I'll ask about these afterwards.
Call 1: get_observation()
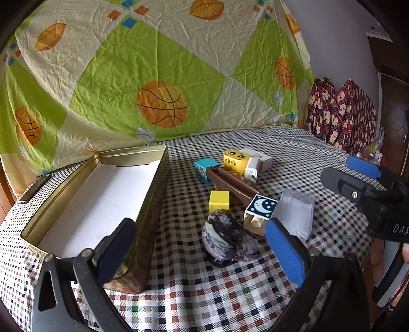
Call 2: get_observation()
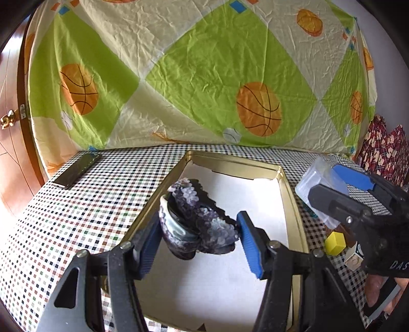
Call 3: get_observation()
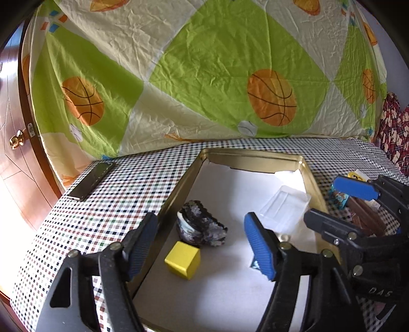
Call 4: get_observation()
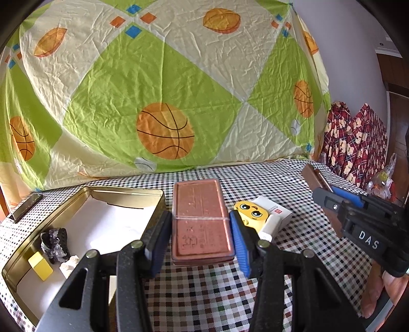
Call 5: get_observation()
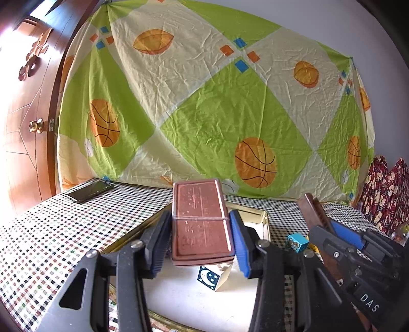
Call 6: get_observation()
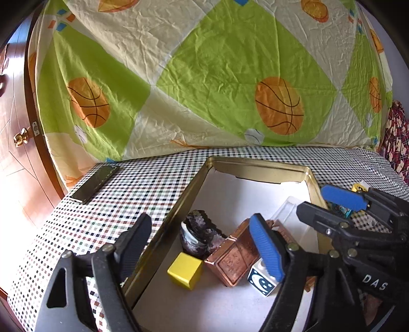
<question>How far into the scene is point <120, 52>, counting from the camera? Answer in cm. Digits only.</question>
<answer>25.9</answer>
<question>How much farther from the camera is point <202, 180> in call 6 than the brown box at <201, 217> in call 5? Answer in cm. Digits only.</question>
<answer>16.7</answer>
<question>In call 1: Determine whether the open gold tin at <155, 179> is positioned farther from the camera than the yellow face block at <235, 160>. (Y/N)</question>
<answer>N</answer>
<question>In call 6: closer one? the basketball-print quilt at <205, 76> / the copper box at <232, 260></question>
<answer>copper box</answer>
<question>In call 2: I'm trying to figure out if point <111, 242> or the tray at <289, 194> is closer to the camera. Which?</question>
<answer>point <111, 242></answer>
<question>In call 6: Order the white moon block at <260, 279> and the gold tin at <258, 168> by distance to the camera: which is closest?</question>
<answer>white moon block</answer>
